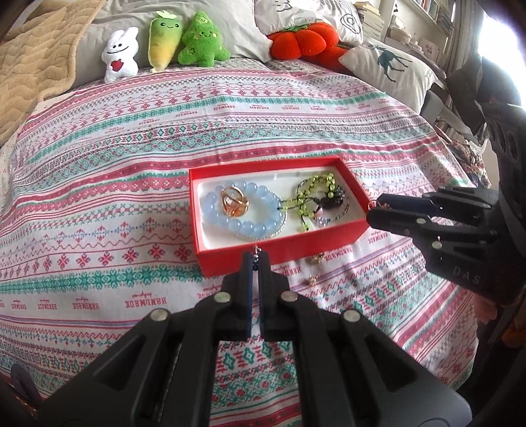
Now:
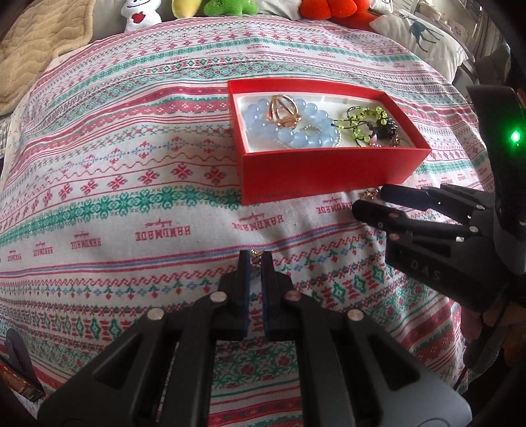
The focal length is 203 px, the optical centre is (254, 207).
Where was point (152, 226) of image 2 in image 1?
[137, 296]
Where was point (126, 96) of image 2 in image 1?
[105, 167]
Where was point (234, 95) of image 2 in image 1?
[194, 183]
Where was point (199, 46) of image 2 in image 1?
[169, 107]
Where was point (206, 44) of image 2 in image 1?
[177, 105]
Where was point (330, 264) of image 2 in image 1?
hidden
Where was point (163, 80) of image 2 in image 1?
[136, 154]
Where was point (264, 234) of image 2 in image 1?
hidden
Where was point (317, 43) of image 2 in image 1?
[282, 95]
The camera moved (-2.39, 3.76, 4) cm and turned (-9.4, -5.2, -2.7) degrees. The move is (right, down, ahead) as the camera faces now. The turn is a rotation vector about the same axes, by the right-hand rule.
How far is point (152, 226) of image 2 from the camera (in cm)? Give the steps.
In image 1: (137, 296)
Lens distortion: too large to triangulate
Depth by eye ~ 12.9 cm
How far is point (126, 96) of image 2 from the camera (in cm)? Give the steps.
In image 1: (105, 167)
Lens distortion: too large to triangulate
Depth by eye ~ 19.3 cm
